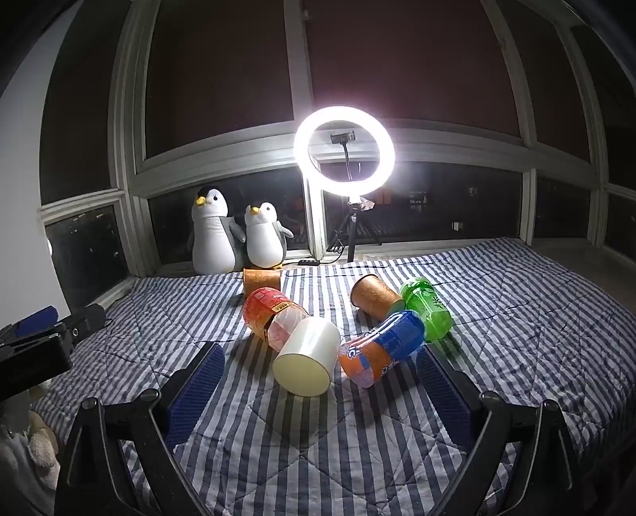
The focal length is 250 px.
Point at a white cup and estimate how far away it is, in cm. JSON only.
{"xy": [303, 366], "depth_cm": 27.6}
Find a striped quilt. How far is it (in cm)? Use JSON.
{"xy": [268, 450], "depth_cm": 21.7}
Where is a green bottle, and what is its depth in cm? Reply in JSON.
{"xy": [420, 298], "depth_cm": 39.3}
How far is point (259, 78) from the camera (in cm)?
60.6
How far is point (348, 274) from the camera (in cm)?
64.7
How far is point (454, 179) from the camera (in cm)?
75.0
